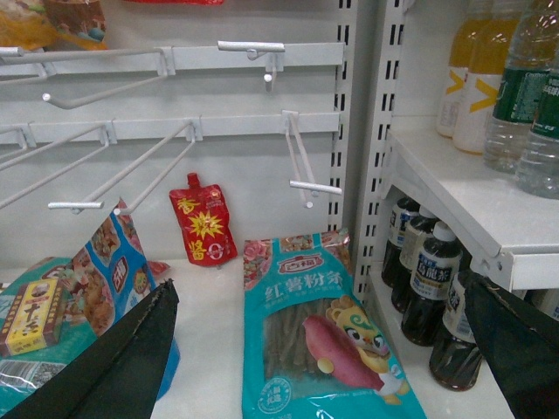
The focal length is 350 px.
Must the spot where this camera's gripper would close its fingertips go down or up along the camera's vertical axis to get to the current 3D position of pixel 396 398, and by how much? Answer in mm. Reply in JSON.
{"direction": "down", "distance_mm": 183}

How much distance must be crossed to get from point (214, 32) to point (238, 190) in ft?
0.826

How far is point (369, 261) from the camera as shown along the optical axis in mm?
731

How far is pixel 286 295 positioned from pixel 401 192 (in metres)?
0.286

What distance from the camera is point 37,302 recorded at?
46.8cm

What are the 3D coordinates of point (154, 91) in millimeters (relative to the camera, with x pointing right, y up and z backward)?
(-198, 190, -516)

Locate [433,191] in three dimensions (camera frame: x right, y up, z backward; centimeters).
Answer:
(17.2, 3.2, -41.0)

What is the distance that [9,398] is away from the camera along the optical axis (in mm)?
386

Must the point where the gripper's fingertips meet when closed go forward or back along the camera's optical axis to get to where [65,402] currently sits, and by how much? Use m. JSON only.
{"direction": "back", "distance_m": 0.041}

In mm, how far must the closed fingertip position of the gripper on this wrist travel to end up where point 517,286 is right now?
257

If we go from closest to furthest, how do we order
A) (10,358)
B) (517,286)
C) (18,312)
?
(517,286) → (10,358) → (18,312)

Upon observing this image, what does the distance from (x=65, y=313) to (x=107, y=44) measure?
14.95 inches

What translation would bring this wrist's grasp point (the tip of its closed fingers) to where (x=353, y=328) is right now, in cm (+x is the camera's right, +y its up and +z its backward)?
(8.0, -12.6, -37.0)

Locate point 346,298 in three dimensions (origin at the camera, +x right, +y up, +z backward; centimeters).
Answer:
(8.6, -11.7, -51.2)

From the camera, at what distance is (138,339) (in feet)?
0.250

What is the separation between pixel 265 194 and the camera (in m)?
0.632

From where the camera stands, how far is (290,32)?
49.9 cm

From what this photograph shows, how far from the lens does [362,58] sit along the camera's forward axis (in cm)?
55.7

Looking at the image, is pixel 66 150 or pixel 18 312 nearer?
pixel 18 312

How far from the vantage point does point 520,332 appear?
8.0 cm

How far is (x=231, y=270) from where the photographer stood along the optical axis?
65.1 cm

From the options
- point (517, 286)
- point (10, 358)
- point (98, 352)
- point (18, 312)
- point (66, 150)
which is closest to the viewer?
point (98, 352)

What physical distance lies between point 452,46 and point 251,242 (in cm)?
45.4

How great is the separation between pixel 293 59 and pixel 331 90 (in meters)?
0.086

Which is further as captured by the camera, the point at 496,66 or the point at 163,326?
the point at 496,66

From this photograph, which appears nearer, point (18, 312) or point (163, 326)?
point (163, 326)

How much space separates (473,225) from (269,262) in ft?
1.219
